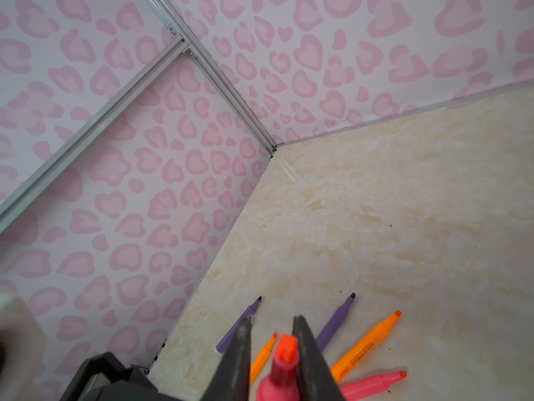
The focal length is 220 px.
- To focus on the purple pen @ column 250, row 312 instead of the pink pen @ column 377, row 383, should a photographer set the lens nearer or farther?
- farther
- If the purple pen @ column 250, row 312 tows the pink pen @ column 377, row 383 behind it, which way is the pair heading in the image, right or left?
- left
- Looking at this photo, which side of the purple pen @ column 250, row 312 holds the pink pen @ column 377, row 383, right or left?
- right
